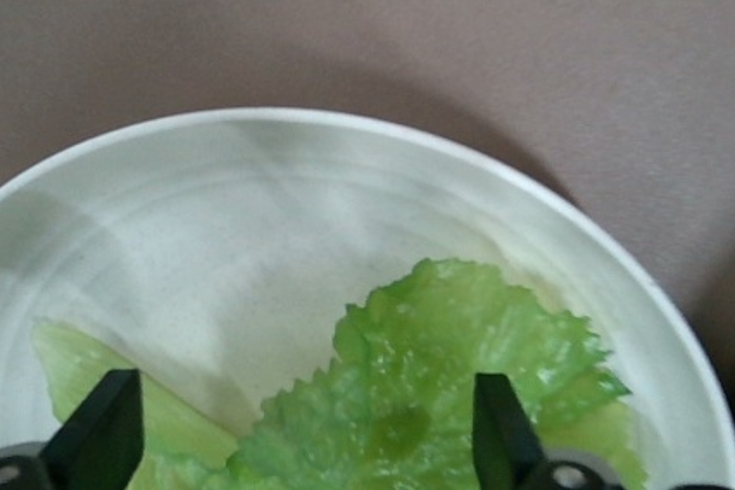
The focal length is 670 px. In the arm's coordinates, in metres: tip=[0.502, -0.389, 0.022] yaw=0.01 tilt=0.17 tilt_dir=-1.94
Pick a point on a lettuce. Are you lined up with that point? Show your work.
Lettuce: at (395, 452)
Going straight down, the gripper lands at: (311, 398)
Error right in the picture ≈ 0.022 m
Error up in the picture ≈ -0.011 m
Picture right, in the arm's axes = (cos(yaw), sin(yaw)) = (cos(0.01), sin(0.01)) = (1.000, 0.010)
Picture up, in the arm's axes = (-sin(yaw), cos(yaw)) = (-0.010, 1.000)
Move = error right · picture right + error up · picture up = 0.022 · (1.000, 0.010) + (-0.011) · (-0.010, 1.000) = (0.022, -0.011) m
New position = tip + move = (0.502, -0.389) + (0.022, -0.011) = (0.524, -0.400) m
Length of the move = √(0.022² + (-0.011)²) = 0.025 m
Lined up (within 0.02 m)? 0.025 ≥ 0.02, so no
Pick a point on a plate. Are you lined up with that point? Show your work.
Plate: at (223, 211)
Going straight down, the gripper lands at: (311, 398)
Error right in the picture ≈ -0.023 m
Error up in the picture ≈ 0.047 m
Picture right, in the arm's axes = (cos(yaw), sin(yaw)) = (cos(0.01), sin(0.01)) = (1.000, 0.010)
Picture up, in the arm's axes = (-sin(yaw), cos(yaw)) = (-0.010, 1.000)
Move = error right · picture right + error up · picture up = -0.023 · (1.000, 0.010) + 0.047 · (-0.010, 1.000) = (-0.023, 0.047) m
New position = tip + move = (0.502, -0.389) + (-0.023, 0.047) = (0.479, -0.342) m
Length of the move = √((-0.023)² + 0.047²) = 0.052 m
Lined up (within 0.02 m)? 0.052 ≥ 0.02, so no
